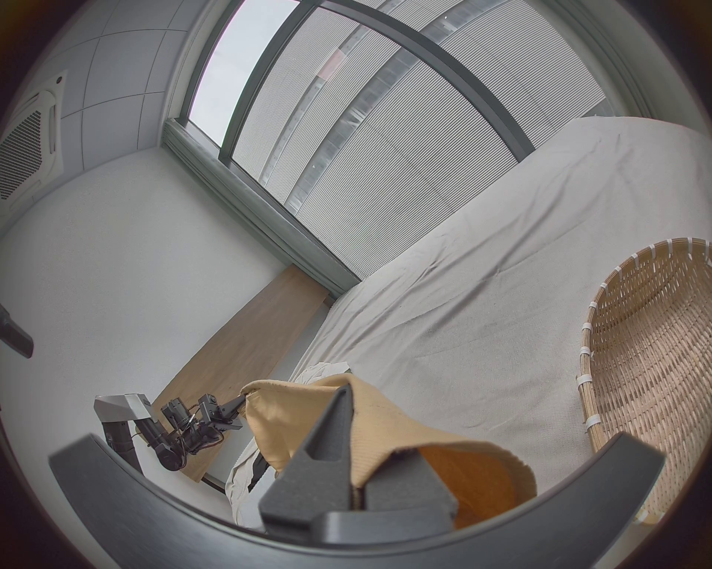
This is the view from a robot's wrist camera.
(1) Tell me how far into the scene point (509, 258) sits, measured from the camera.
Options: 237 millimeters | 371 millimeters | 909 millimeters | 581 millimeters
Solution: 371 millimeters
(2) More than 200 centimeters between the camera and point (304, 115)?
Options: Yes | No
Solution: No
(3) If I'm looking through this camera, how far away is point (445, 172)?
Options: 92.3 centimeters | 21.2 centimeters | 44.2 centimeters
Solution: 92.3 centimeters
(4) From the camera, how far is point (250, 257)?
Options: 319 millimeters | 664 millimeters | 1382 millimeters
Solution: 1382 millimeters
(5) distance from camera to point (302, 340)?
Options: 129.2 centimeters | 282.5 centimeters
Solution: 129.2 centimeters
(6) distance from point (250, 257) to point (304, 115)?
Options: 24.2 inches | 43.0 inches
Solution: 43.0 inches
